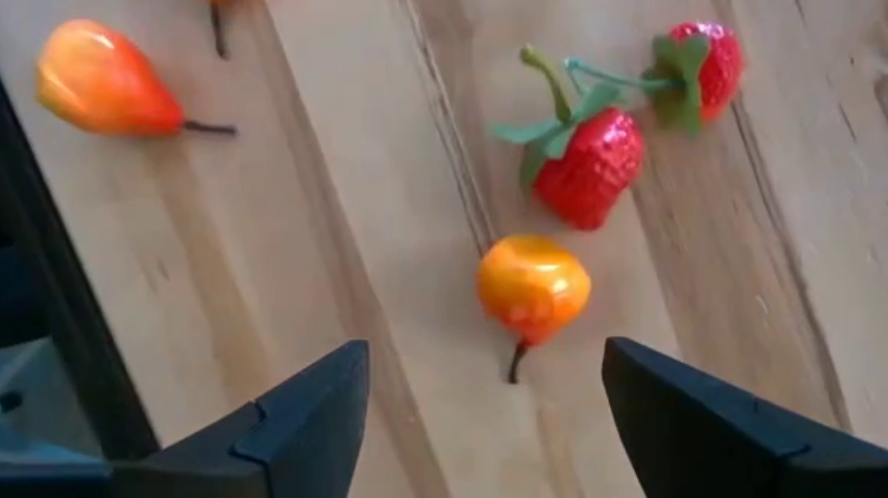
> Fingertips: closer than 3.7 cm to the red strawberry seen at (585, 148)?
no
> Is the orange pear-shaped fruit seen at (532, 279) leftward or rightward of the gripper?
right
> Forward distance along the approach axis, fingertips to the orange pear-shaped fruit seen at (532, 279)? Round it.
1 in
